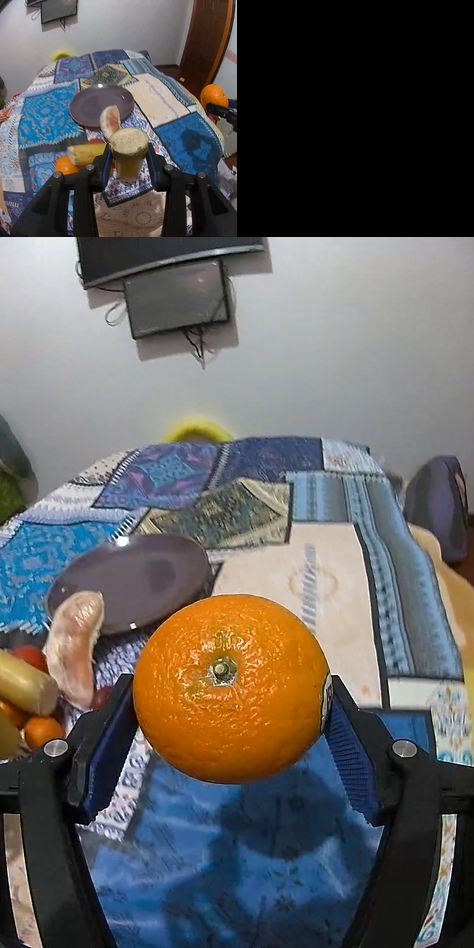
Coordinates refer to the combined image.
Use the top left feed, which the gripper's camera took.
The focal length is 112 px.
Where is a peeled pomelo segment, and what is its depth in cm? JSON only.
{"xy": [111, 120], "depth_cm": 24.3}
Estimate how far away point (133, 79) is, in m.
0.454
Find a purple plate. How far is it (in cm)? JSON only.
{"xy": [93, 107], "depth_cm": 32.1}
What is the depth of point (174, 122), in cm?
31.6
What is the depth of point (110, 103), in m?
0.339
